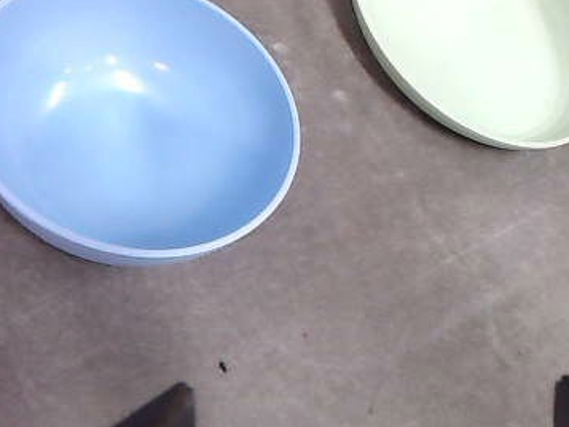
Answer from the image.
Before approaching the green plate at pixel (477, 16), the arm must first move 7 centimeters right and 3 centimeters up.
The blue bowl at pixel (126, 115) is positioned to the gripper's left.
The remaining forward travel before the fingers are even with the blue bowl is 23 centimeters.
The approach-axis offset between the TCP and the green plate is 42 centimeters.
